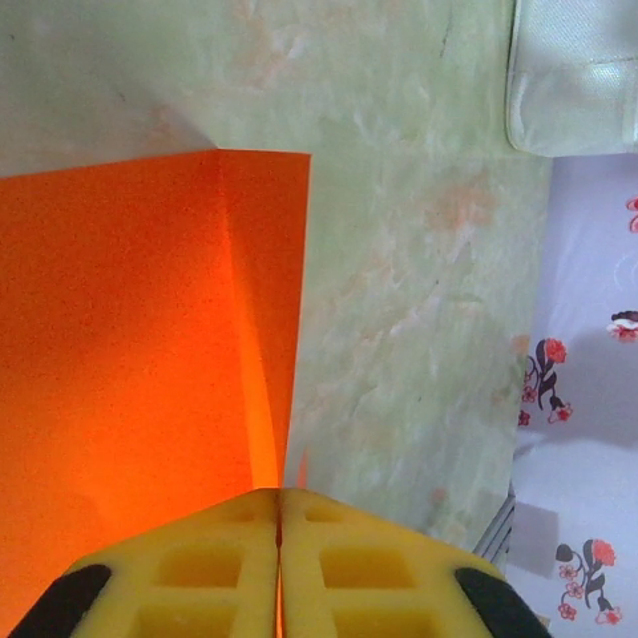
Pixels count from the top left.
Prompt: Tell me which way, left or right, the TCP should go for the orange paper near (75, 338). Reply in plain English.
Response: My answer: left.

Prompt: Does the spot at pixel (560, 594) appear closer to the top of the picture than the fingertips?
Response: No.

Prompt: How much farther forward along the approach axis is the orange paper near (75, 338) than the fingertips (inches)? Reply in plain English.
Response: Approximately 1.3 inches.

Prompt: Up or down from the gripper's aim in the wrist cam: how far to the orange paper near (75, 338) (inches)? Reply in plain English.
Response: A correction of 0.4 inches up.

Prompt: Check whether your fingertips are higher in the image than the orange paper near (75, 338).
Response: No.

